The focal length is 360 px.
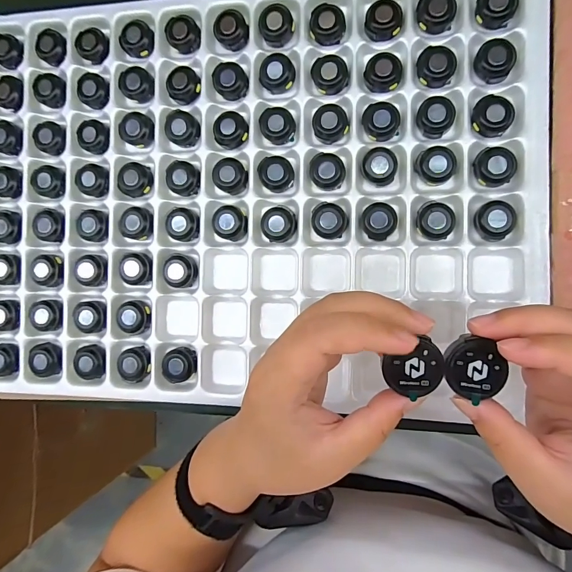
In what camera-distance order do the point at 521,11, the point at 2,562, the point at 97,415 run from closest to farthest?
1. the point at 521,11
2. the point at 2,562
3. the point at 97,415

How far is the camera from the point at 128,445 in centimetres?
95.8

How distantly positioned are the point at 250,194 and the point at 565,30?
0.883ft

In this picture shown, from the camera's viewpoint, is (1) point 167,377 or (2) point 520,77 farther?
(1) point 167,377

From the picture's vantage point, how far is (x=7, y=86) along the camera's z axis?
14.45 inches

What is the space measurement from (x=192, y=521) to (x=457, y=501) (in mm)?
217

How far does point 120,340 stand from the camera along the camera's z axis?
1.142 feet

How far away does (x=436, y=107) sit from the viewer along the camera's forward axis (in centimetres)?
26.8

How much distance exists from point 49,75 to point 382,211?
0.337 metres

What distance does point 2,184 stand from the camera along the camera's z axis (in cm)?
37.2

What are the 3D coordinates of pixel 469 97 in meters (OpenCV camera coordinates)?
(0.147, -0.150, 0.265)

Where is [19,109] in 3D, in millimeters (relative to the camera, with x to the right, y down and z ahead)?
(-250, -170, 368)

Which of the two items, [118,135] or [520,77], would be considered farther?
[118,135]

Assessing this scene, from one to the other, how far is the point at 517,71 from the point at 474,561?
34.5 centimetres

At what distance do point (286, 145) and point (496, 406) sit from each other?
0.829 feet

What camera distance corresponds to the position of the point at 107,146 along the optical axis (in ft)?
1.136

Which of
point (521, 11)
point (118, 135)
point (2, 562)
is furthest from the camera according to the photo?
point (2, 562)

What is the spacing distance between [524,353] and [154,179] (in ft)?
1.035

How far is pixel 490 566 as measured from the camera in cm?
21.1

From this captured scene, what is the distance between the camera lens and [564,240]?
9.47 inches

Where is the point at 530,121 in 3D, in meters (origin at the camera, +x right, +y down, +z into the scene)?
(0.189, -0.127, 0.253)

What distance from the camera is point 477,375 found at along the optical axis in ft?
0.544

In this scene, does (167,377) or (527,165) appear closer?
(527,165)
